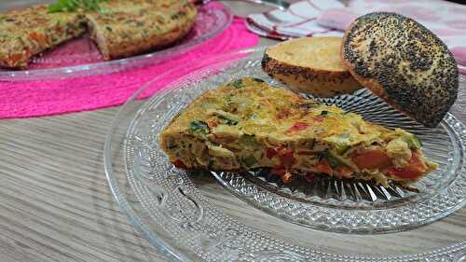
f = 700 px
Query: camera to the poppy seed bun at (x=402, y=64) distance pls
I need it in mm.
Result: 374
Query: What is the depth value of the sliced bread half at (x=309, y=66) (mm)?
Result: 403
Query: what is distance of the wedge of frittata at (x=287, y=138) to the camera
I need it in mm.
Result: 340
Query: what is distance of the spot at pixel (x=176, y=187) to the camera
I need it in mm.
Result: 340
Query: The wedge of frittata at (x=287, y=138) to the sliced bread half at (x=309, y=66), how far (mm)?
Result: 77
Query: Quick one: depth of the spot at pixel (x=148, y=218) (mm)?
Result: 315
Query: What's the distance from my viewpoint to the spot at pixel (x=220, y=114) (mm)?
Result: 358
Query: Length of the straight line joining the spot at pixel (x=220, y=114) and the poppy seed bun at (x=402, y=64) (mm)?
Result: 102
